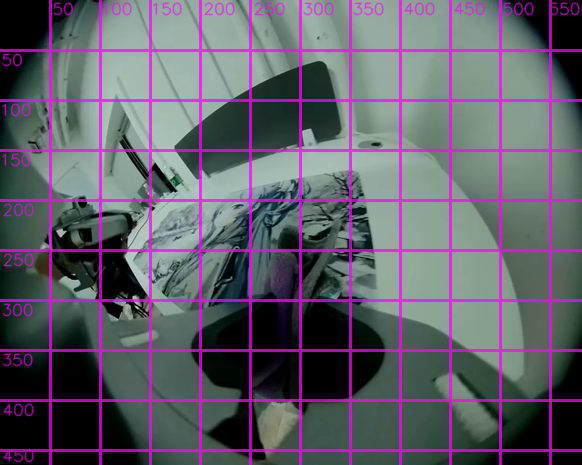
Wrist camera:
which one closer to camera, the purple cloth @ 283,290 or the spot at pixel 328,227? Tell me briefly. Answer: Should be the purple cloth @ 283,290.
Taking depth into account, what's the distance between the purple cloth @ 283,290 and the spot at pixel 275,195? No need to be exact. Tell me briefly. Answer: About 21 centimetres.
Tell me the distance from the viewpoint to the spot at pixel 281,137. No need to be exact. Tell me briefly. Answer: Close to 45 centimetres.
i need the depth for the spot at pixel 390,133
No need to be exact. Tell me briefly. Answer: 34 centimetres from the camera.
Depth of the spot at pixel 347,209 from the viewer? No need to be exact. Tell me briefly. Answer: About 18 centimetres.
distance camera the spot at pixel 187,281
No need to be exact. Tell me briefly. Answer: About 19 centimetres from the camera.
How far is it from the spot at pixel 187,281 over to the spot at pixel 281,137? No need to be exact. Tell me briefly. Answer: Roughly 51 centimetres in a straight line.
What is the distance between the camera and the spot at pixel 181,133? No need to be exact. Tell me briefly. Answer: Approximately 59 centimetres.
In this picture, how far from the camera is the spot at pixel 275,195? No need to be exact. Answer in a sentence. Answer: I'd estimate 27 centimetres.
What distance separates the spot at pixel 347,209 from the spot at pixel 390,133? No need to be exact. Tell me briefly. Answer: 41 centimetres
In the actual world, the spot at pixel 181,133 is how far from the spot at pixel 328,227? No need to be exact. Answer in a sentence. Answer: The distance is about 100 centimetres.
